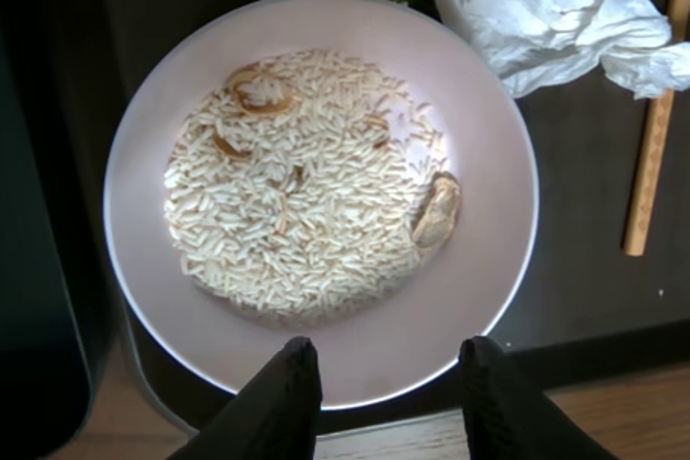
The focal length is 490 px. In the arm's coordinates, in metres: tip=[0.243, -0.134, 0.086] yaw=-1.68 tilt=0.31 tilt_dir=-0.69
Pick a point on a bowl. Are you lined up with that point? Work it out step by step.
Bowl: at (389, 347)
Going straight down, the gripper lands at: (342, 240)
Offset right in the image ≈ 0.015 m
Offset up in the image ≈ -0.035 m
Image right, in the arm's axes = (cos(yaw), sin(yaw)) = (cos(-1.68), sin(-1.68)) = (-0.109, -0.994)
Image up, in the arm's axes = (-sin(yaw), cos(yaw)) = (0.994, -0.109)
Move = offset right × image right + offset up × image up = 0.015 × (-0.109, -0.994) + (-0.035) × (0.994, -0.109) = (-0.036, -0.011) m
Target = tip + move = (0.243, -0.134) + (-0.036, -0.011) = (0.207, -0.145) m
Distance to move = √((-0.036)² + (-0.011)²) = 0.038 m
Lined up (within 0.02 m)? 0.038 ≥ 0.02, so no
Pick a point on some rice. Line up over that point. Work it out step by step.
Rice: at (292, 215)
Going straight down, the gripper lands at: (342, 240)
Offset right in the image ≈ -0.017 m
Offset up in the image ≈ 0.010 m
Image right, in the arm's axes = (cos(yaw), sin(yaw)) = (cos(-1.68), sin(-1.68)) = (-0.109, -0.994)
Image up, in the arm's axes = (-sin(yaw), cos(yaw)) = (0.994, -0.109)
Move = offset right × image right + offset up × image up = -0.017 × (-0.109, -0.994) + 0.010 × (0.994, -0.109) = (0.012, 0.016) m
Target = tip + move = (0.243, -0.134) + (0.012, 0.016) = (0.255, -0.118) m
Distance to move = √(0.012² + 0.016²) = 0.02000 m
Lined up before the move (within 0.02 m)? 0.02000 ≥ 0.02, so no
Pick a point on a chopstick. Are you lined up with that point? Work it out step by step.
Chopstick: at (634, 242)
Going straight down, the gripper lands at: (342, 240)
Offset right in the image ≈ 0.119 m
Offset up in the image ≈ -0.007 m
Image right, in the arm's axes = (cos(yaw), sin(yaw)) = (cos(-1.68), sin(-1.68)) = (-0.109, -0.994)
Image up, in the arm's axes = (-sin(yaw), cos(yaw)) = (0.994, -0.109)
Move = offset right × image right + offset up × image up = 0.119 × (-0.109, -0.994) + (-0.007) × (0.994, -0.109) = (-0.020, -0.118) m
Target = tip + move = (0.243, -0.134) + (-0.020, -0.118) = (0.223, -0.252) m
Distance to move = √((-0.020)² + (-0.118)²) = 0.120 m
Lined up (within 0.02 m)? 0.120 ≥ 0.02, so no
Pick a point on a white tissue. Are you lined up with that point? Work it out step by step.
White tissue: at (551, 18)
Going straight down, the gripper lands at: (342, 240)
Offset right in the image ≈ 0.066 m
Offset up in the image ≈ 0.076 m
Image right, in the arm's axes = (cos(yaw), sin(yaw)) = (cos(-1.68), sin(-1.68)) = (-0.109, -0.994)
Image up, in the arm's axes = (-sin(yaw), cos(yaw)) = (0.994, -0.109)
Move = offset right × image right + offset up × image up = 0.066 × (-0.109, -0.994) + 0.076 × (0.994, -0.109) = (0.068, -0.074) m
Target = tip + move = (0.243, -0.134) + (0.068, -0.074) = (0.311, -0.208) m
Distance to move = √(0.068² + (-0.074)²) = 0.100 m
Lined up (within 0.02 m)? 0.100 ≥ 0.02, so no
